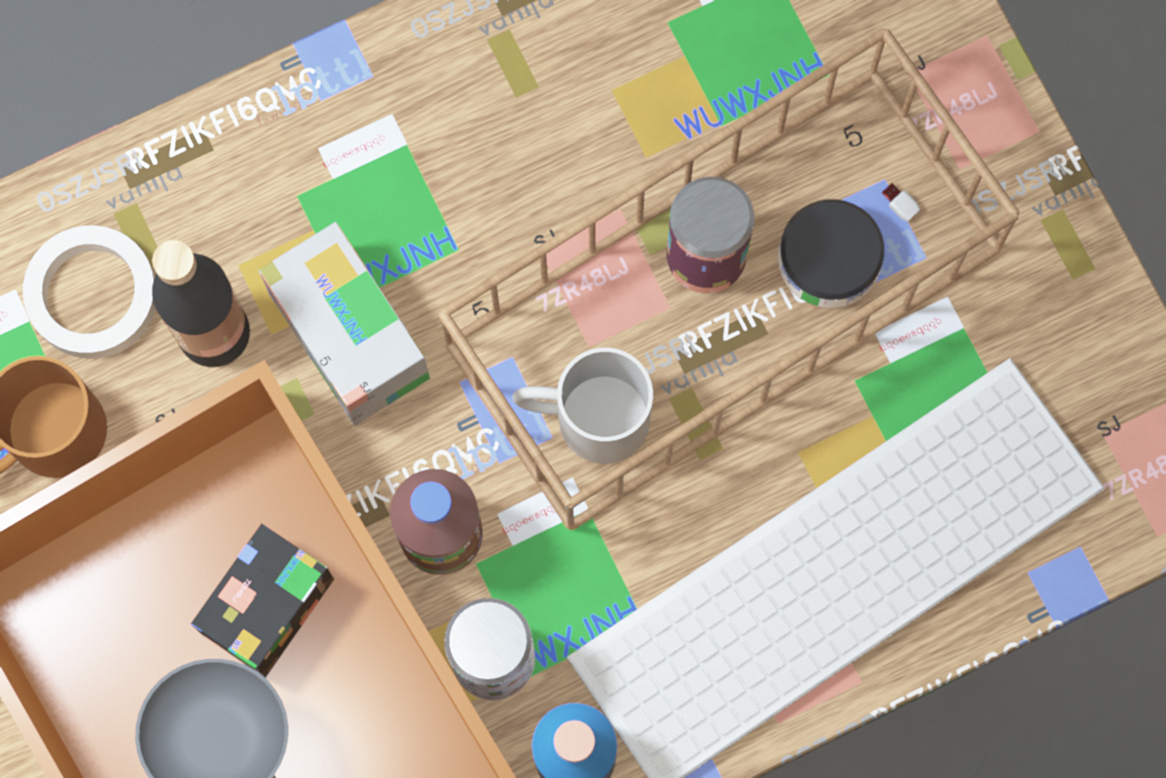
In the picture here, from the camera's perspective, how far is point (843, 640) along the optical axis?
7.396ft

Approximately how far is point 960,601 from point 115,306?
72.8 centimetres

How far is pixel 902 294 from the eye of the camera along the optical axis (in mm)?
2331

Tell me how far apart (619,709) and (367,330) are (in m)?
0.359

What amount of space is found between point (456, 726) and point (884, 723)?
0.782 meters

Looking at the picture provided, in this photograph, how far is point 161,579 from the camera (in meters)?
2.281

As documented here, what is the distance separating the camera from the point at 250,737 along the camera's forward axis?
2.183 metres

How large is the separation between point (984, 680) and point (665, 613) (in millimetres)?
759

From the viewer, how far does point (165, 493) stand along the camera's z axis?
2.296m

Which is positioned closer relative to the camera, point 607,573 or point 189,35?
point 607,573

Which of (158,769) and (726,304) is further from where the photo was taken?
(726,304)

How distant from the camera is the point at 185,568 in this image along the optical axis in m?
2.283

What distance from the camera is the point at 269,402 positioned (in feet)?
7.473

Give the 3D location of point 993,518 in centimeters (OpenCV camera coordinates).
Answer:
(32.8, 10.4, 227.5)

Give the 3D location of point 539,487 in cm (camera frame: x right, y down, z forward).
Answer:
(-3.5, 8.0, 229.2)

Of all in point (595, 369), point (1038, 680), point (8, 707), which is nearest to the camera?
point (8, 707)

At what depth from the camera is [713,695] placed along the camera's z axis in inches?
88.41

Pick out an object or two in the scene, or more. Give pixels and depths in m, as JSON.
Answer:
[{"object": "bowl", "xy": [211, 723], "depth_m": 2.185}, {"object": "can", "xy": [490, 649], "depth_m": 2.149}]
